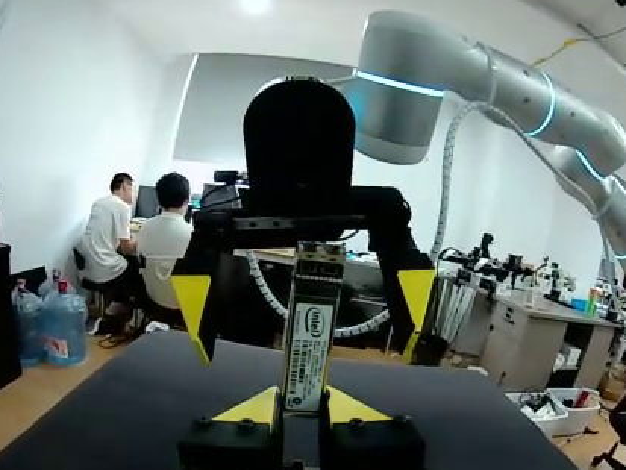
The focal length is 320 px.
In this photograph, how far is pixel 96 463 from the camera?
0.633 ft

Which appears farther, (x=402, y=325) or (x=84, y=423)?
(x=84, y=423)

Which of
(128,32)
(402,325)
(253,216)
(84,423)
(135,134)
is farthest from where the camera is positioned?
(135,134)

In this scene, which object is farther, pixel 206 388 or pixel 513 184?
pixel 513 184

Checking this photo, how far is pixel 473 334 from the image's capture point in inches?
89.75

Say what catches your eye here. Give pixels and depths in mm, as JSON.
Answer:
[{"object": "slim metallic optical module", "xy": [309, 311], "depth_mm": 93}]

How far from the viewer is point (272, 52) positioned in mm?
2778

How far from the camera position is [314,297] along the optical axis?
0.308 ft

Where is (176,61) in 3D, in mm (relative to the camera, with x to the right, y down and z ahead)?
(-1438, -1933, 2878)

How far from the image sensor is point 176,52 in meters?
2.796

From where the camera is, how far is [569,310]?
1.723 m

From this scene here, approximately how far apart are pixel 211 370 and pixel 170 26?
3050 mm

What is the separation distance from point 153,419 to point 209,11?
2.833m

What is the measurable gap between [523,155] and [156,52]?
12.870 ft

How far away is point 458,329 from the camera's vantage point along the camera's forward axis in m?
2.308

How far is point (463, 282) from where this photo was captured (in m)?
2.249

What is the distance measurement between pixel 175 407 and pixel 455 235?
2.931 m

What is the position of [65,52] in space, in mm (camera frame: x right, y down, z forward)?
(-1739, -1403, 1500)
